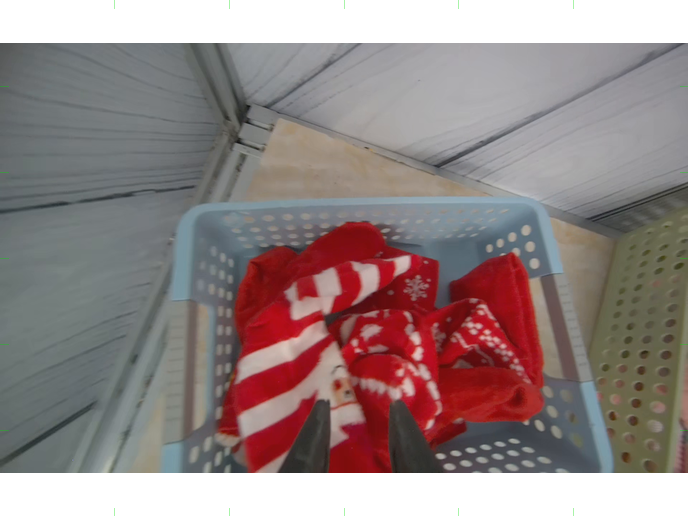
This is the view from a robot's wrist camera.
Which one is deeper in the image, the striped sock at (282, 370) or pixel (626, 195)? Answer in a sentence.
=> It would be pixel (626, 195).
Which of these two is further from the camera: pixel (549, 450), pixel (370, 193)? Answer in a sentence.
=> Pixel (370, 193) is further.
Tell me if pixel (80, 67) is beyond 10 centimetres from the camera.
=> Yes
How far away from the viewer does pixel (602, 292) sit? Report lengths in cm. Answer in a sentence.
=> Pixel (602, 292) sits about 29.8 centimetres away.
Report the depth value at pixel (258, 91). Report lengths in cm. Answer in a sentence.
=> It's about 29.6 centimetres away.
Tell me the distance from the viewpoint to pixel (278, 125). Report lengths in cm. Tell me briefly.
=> Approximately 29.3 centimetres.
